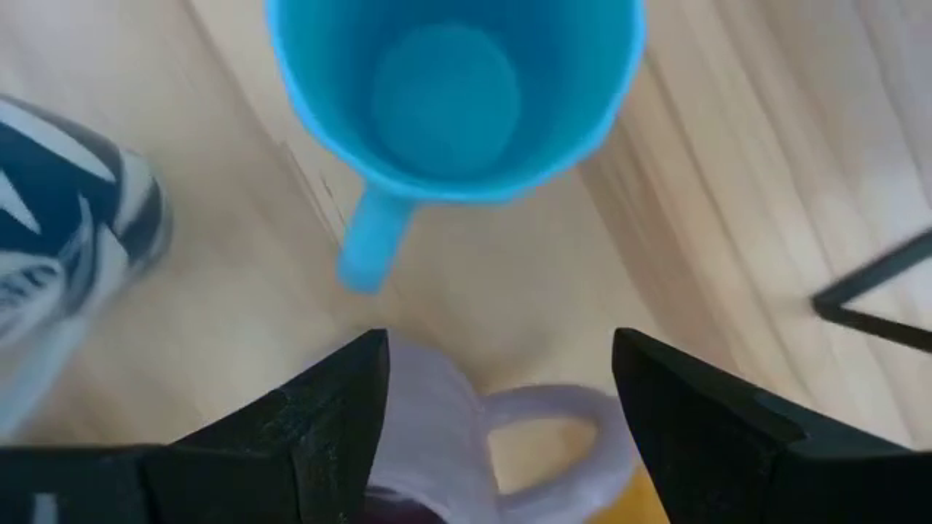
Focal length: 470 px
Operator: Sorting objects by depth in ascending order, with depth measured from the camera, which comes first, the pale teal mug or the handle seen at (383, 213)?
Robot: the handle
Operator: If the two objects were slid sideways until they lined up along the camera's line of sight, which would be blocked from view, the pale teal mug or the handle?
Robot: the pale teal mug
